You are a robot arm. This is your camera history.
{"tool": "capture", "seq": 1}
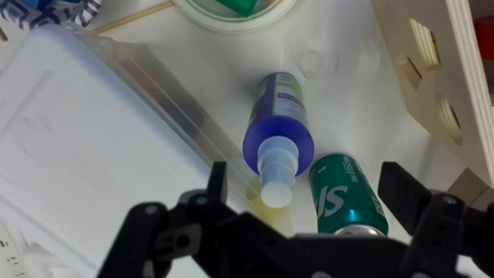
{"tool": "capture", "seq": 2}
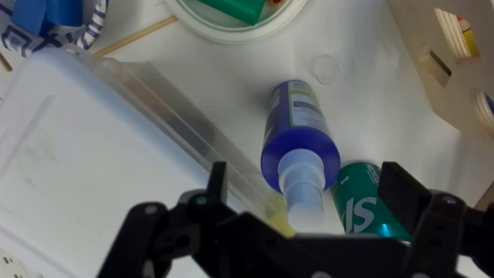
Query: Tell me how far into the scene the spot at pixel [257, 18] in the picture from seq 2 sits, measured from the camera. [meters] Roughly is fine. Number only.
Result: 0.26
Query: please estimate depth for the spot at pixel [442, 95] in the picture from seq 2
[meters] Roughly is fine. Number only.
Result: 0.26
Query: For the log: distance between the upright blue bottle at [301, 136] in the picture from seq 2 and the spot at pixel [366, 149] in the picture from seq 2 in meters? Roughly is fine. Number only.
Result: 0.19
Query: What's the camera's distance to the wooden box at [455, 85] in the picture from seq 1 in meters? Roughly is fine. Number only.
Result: 0.19
